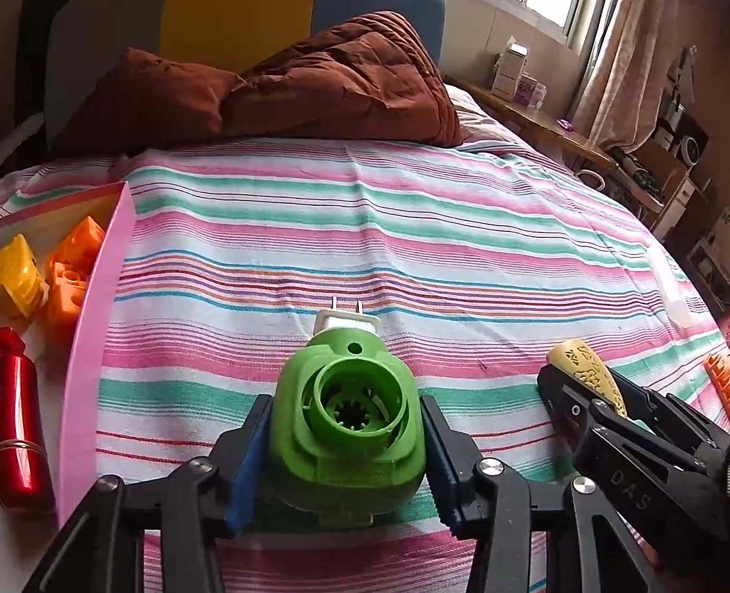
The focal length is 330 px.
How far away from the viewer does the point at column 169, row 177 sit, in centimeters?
21.1 centimeters
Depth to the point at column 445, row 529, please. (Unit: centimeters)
10.2 centimeters
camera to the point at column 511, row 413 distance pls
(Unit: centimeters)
14.8 centimeters
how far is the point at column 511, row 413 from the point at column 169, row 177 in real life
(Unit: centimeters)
27.9 centimeters
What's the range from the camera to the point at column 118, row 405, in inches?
4.0 inches
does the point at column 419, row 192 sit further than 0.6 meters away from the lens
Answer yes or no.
no
